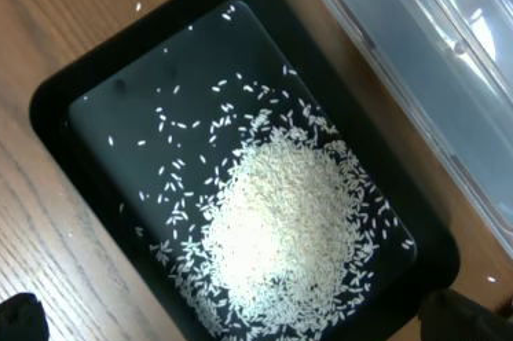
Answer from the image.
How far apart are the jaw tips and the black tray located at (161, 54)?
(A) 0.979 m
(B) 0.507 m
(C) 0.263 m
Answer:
C
